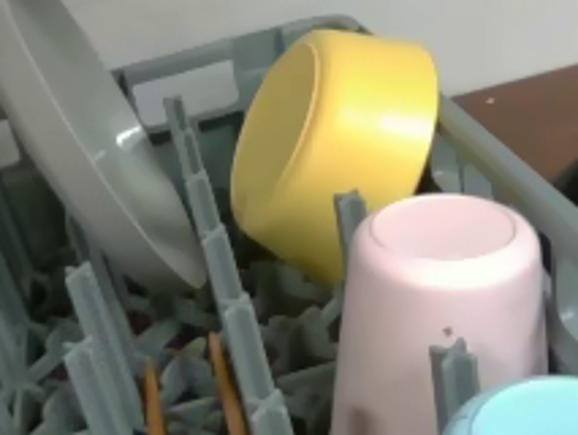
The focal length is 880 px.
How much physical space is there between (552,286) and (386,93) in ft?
0.360

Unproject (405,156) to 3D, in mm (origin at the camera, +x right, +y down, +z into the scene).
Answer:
(46, -24, 355)

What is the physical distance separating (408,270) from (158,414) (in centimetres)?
14.5

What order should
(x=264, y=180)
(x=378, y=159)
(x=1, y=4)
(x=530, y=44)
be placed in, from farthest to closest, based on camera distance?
(x=530, y=44) → (x=264, y=180) → (x=378, y=159) → (x=1, y=4)

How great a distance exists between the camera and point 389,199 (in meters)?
0.360

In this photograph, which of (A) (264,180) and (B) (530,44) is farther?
(B) (530,44)

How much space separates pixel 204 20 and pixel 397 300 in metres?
0.374

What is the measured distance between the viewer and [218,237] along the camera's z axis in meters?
0.393

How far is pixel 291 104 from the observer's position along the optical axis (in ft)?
1.275

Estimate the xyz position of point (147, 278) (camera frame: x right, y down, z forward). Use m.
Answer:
(-0.060, 0.026, 0.369)

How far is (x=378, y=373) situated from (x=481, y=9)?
0.410m

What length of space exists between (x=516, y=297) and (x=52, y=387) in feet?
0.746

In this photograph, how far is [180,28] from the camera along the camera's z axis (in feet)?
1.936

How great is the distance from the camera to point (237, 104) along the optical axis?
0.528 metres

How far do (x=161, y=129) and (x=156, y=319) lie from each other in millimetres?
150

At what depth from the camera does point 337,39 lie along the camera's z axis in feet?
1.249

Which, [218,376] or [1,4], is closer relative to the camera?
[1,4]

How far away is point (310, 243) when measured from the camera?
387 millimetres

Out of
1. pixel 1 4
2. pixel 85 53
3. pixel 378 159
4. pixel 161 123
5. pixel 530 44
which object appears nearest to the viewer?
pixel 1 4

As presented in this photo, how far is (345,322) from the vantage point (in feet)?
0.949

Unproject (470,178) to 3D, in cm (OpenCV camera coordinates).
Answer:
(7.0, -1.5, 35.1)

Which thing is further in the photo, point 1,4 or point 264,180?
point 264,180

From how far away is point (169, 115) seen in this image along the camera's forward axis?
1.700 ft
